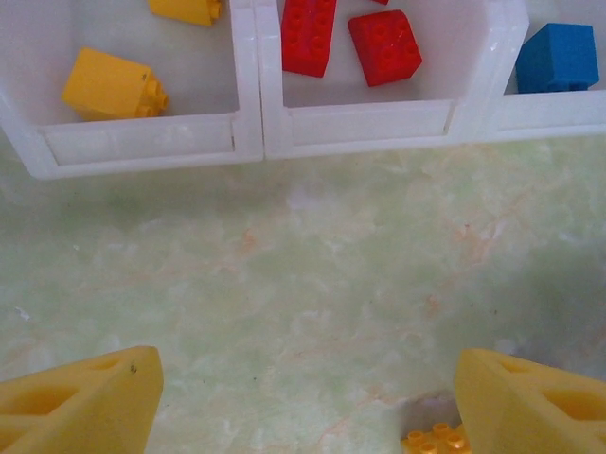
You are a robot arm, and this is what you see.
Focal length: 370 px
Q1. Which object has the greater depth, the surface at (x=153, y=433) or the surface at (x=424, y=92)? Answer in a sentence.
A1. Between the surface at (x=153, y=433) and the surface at (x=424, y=92), the greater distance from the camera belongs to the surface at (x=424, y=92).

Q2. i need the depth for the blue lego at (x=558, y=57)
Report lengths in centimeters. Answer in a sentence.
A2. Looking through the camera, the blue lego at (x=558, y=57) is about 23.1 cm away.

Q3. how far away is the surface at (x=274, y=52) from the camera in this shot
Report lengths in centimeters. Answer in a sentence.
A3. The surface at (x=274, y=52) sits 16.8 cm from the camera.

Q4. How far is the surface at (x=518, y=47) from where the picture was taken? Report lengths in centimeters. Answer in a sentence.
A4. The camera is separated from the surface at (x=518, y=47) by 18.5 cm.

